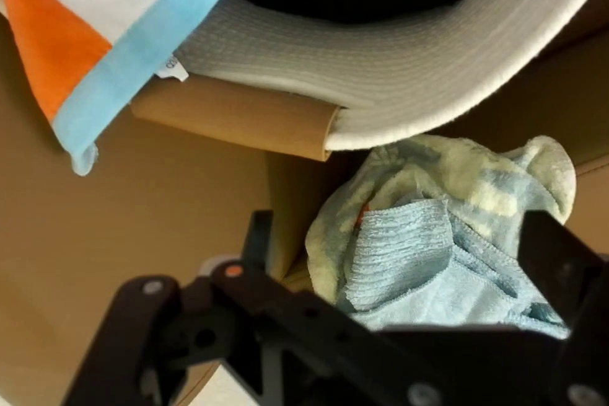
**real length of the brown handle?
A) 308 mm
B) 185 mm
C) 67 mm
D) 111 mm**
D

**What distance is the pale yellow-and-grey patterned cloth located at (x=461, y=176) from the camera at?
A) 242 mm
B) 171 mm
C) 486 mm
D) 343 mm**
D

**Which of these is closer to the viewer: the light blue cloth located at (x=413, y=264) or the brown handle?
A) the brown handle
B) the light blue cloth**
A

